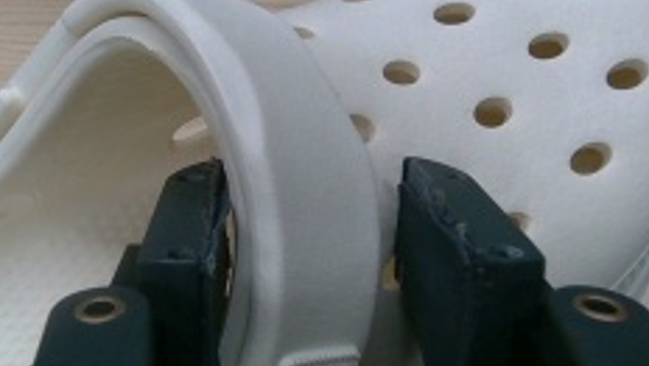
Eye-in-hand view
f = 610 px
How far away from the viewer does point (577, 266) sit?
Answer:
Looks like 11.6 cm.
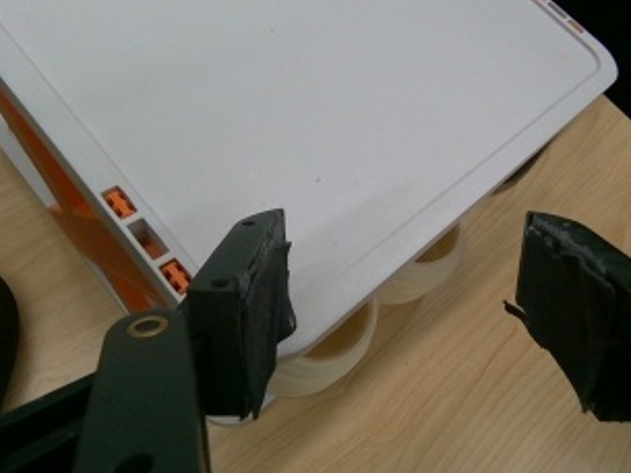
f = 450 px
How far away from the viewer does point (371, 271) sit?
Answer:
Looks like 13.4 cm.
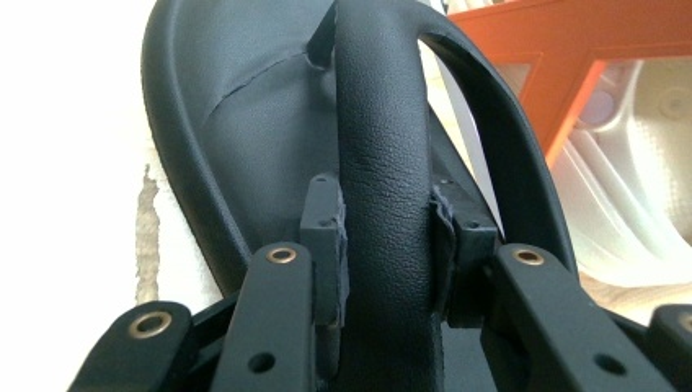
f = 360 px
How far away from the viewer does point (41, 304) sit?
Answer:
Looks like 12.6 cm.
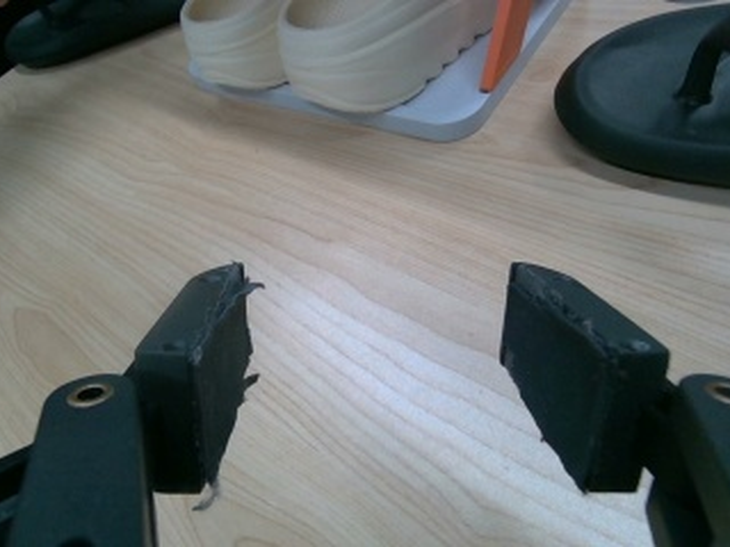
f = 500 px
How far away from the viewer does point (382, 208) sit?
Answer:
Looks like 25.8 cm.
